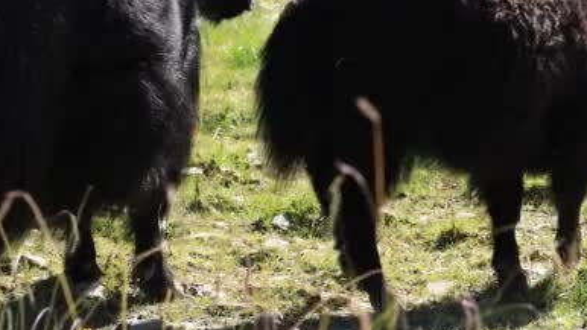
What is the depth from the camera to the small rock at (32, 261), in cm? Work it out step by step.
Opposite edges: (19, 256), (48, 265)
Actual size parallel to the image plane ~ 10.8 cm
Size in pixels = sqrt((48 - 19)**2 + (265 - 256)**2) = 30 px
Focal length ~ 3410 px
Distance = focal length * actual size / size in pixels = 3410 * 10.8 / 30 = 1227.6 cm
